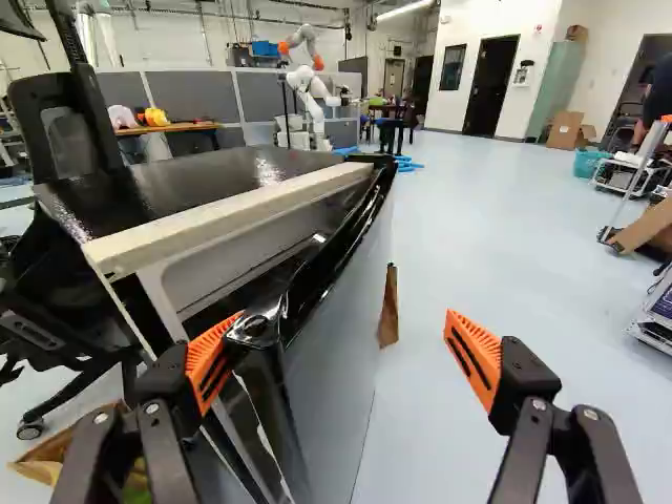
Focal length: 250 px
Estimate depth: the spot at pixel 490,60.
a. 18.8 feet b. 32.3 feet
a
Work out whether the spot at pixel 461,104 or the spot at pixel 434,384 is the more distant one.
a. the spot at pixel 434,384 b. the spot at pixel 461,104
b
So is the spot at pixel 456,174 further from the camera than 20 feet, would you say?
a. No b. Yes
a
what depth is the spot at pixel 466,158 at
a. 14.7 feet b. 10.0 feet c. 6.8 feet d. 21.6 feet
a
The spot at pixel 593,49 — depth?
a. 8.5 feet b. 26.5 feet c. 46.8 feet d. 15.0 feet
d
